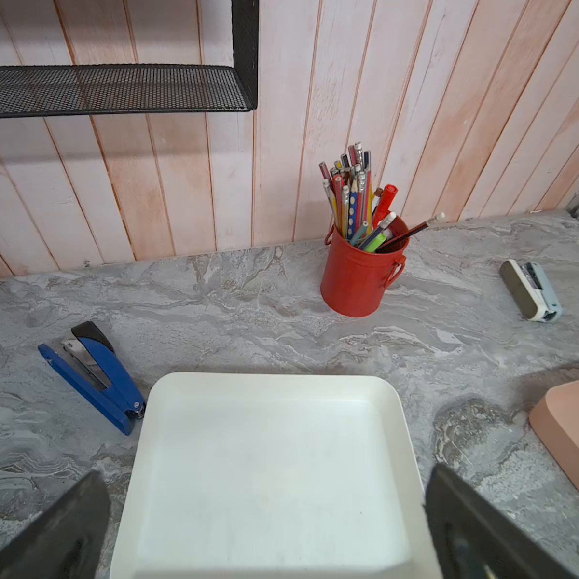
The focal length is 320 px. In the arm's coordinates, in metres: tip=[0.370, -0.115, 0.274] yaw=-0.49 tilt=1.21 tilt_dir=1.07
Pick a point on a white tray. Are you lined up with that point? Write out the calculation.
White tray: pixel (276, 475)
Spot straight below the gripper: (257, 566)
Error right in the image ~ 0.018 m
Error up in the image ~ 0.068 m
Image right, in the arm's axes = (cos(yaw), sin(yaw)) = (cos(-0.49), sin(-0.49)) = (0.882, -0.471)
Image up, in the arm's axes = (-sin(yaw), cos(yaw)) = (0.471, 0.882)
Move = error right * image right + error up * image up = 0.018 * (0.882, -0.471) + 0.068 * (0.471, 0.882) = (0.048, 0.051) m
Target = tip + move = (0.370, -0.115) + (0.048, 0.051) = (0.418, -0.064) m
Distance to move = sqrt(0.048**2 + 0.051**2) = 0.070 m
Lined up (within 0.02 m)? 0.070 >= 0.02, so no
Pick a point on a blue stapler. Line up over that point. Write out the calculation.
Blue stapler: pixel (112, 394)
Spot straight below the gripper: (257, 566)
Error right in the image ~ -0.161 m
Error up in the image ~ 0.135 m
Image right, in the arm's axes = (cos(yaw), sin(yaw)) = (cos(-0.49), sin(-0.49)) = (0.882, -0.471)
Image up, in the arm's axes = (-sin(yaw), cos(yaw)) = (0.471, 0.882)
Move = error right * image right + error up * image up = -0.161 * (0.882, -0.471) + 0.135 * (0.471, 0.882) = (-0.078, 0.195) m
Target = tip + move = (0.370, -0.115) + (-0.078, 0.195) = (0.292, 0.080) m
Distance to move = sqrt((-0.078)**2 + 0.195**2) = 0.210 m
Already lined up (within 0.02 m)? 0.210 >= 0.02, so no
